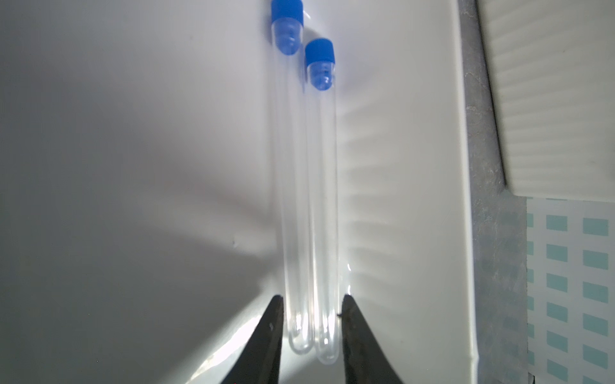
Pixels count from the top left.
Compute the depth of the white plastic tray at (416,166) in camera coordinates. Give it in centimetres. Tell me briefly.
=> The white plastic tray at (416,166) is at a depth of 10.3 cm.
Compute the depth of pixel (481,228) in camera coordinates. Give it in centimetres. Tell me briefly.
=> Pixel (481,228) is at a depth of 29.3 cm.
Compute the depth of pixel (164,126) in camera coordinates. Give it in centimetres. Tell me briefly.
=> Pixel (164,126) is at a depth of 7.9 cm.
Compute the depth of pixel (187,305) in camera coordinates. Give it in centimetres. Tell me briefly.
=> Pixel (187,305) is at a depth of 8.5 cm.
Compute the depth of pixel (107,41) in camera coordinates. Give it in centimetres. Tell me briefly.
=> Pixel (107,41) is at a depth of 6.8 cm.
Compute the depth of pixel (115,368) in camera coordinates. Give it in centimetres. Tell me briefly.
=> Pixel (115,368) is at a depth of 7.2 cm.
